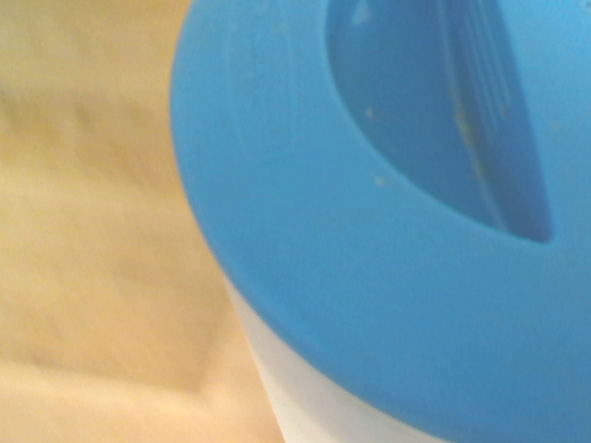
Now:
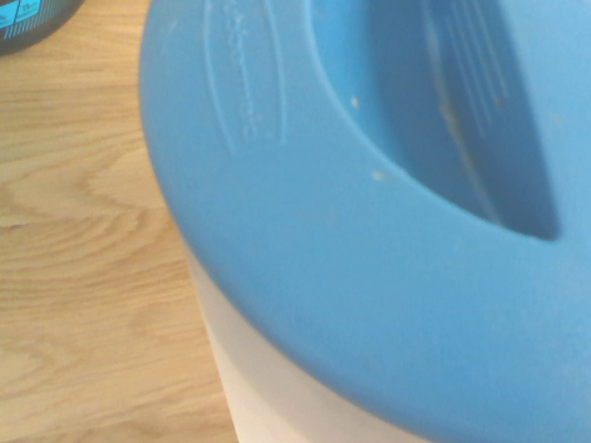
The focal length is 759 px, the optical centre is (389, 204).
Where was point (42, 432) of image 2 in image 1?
[56, 78]
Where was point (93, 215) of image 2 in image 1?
out of view
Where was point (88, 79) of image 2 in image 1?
out of view
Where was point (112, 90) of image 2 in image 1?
out of view
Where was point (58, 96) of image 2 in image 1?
out of view
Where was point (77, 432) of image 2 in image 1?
[79, 86]
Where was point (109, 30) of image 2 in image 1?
out of view
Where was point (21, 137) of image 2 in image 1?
out of view
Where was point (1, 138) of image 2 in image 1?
out of view
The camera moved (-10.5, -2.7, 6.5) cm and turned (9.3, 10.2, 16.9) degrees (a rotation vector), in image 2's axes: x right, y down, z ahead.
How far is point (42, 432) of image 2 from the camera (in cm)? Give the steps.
Match in image 1: (56, 78)
Lens distortion: small
With the camera's turn undone = (56, 78) rotated by (-9.3, -10.2, -16.9) degrees = (-124, 328)
Disparity in x = -124 − 42 = -166 px
Pixels from centre = -124 − 389 = -513 px
Depth = (focal length × move right − pixels from centre × move ahead) ÷ disparity = (759 × (-10.5) − (-513) × 6.5) ÷ (-166) = (-7969.5 − (-3334.5)) ÷ (-166) = -4635 ÷ (-166) = 27.9 cm
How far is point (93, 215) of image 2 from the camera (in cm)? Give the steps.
Match in image 1: out of view, so can't triangulate
Depth ≈ 33.1 cm
